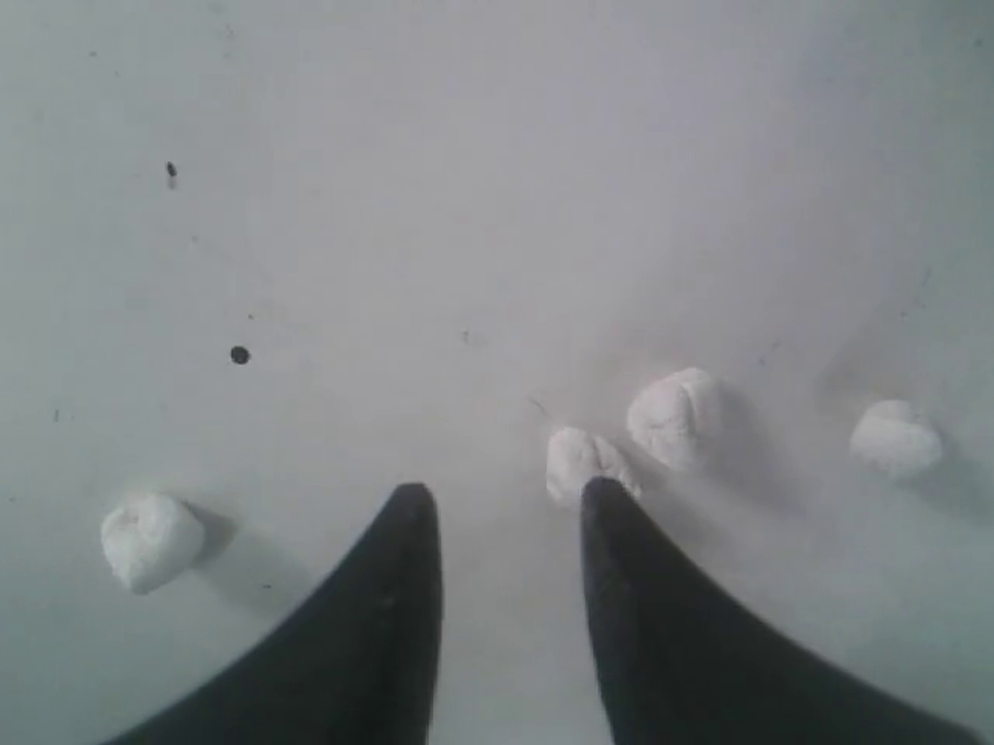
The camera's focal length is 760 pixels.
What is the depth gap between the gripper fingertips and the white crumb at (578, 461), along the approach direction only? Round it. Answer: 6 cm
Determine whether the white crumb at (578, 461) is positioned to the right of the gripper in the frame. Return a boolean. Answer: true
